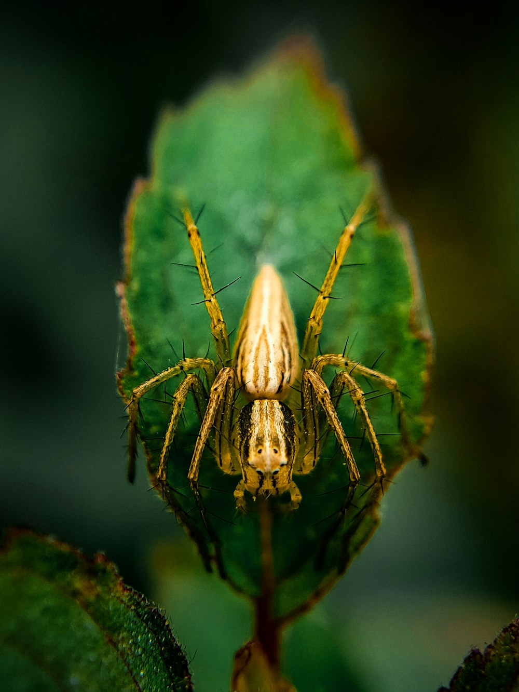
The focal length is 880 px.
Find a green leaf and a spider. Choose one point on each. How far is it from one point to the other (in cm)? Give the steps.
Green leaf: pixel (288, 226), depth ~ 3.4 cm
Spider: pixel (267, 389), depth ~ 3.5 cm
Gap in the image plane ~ 0.6 cm
Depth gap = 3.5 - 3.4 = 0.1 cm
Straight-line distance = sqrt(gap in the image plane**2 + depth gap**2) = sqrt(0.6**2 + 0.1**2) = 0.6 cm
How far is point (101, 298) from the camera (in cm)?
4.5
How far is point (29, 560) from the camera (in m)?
0.026
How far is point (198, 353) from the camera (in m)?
0.034
